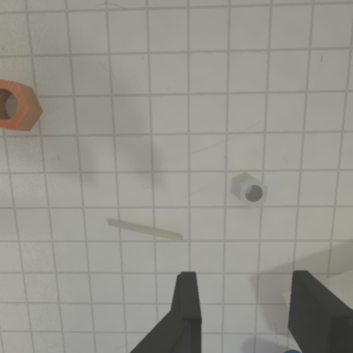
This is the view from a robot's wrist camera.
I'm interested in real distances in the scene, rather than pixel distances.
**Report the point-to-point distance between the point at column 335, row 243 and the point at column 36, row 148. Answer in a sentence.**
distance from the point at column 335, row 243 to the point at column 36, row 148 is roughly 24.8cm

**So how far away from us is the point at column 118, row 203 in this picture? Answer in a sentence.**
Looking through the camera, the point at column 118, row 203 is about 20.3cm away.

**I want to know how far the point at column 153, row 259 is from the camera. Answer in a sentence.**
From the lens, the point at column 153, row 259 is about 20.8cm away.

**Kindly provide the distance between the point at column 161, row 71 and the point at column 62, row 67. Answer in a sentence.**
Going straight from the point at column 161, row 71 to the point at column 62, row 67 covers 7.3cm.

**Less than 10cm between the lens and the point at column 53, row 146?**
Nope

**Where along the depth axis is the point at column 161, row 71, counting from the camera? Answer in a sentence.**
From the lens, the point at column 161, row 71 is about 19.0cm away.

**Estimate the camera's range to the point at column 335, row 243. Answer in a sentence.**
The point at column 335, row 243 has a depth from the camera of 20.0cm.

